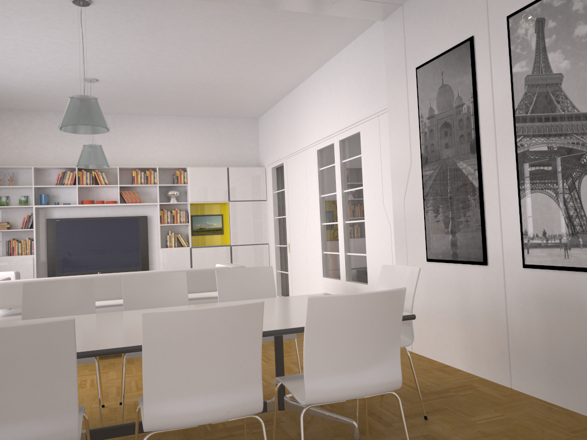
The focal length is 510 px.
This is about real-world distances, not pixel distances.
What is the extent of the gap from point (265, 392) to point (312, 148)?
4.39m

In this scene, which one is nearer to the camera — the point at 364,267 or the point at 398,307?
the point at 398,307

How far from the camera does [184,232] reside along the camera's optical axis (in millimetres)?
9487

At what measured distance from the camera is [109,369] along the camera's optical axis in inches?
185

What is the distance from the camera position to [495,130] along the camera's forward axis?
148 inches

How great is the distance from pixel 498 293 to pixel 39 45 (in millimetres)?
5571

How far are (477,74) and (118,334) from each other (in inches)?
124

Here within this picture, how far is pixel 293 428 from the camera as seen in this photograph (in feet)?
10.2

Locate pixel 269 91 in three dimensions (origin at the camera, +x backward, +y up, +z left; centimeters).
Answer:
(-828, 191, 40)

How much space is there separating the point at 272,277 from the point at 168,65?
3928mm

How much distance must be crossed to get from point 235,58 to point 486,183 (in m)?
3.98

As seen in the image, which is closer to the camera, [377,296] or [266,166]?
[377,296]

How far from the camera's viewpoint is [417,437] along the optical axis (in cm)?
288

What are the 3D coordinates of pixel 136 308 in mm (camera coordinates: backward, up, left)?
(-3752, -732, 1157)

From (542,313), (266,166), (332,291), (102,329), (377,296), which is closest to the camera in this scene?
(377,296)

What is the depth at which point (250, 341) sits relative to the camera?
2.06 m

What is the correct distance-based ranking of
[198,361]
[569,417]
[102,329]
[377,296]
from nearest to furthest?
[198,361]
[377,296]
[102,329]
[569,417]

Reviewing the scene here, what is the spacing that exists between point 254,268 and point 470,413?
1901 millimetres

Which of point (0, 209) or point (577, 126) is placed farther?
point (0, 209)

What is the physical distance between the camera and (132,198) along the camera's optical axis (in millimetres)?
8986

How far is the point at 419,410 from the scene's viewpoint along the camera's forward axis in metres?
3.31

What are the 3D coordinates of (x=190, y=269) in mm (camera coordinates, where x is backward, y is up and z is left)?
(-5441, -645, 1108)

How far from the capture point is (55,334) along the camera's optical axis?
5.83 feet
